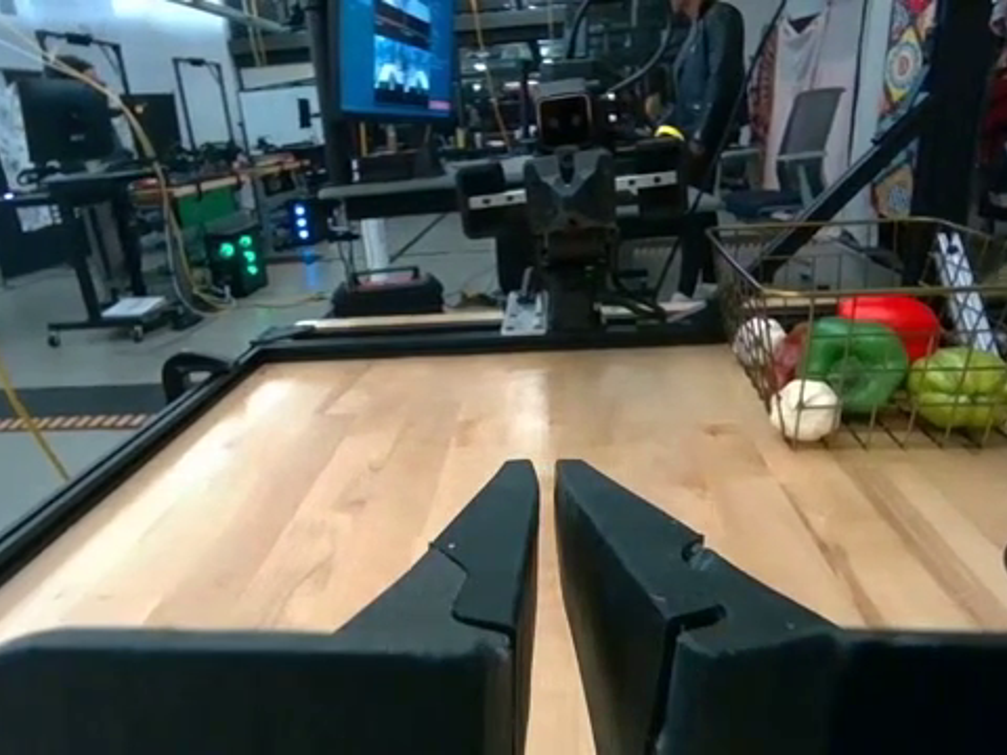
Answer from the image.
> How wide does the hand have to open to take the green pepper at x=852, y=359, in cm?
7.5 centimeters
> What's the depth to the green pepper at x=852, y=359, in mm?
514 millimeters
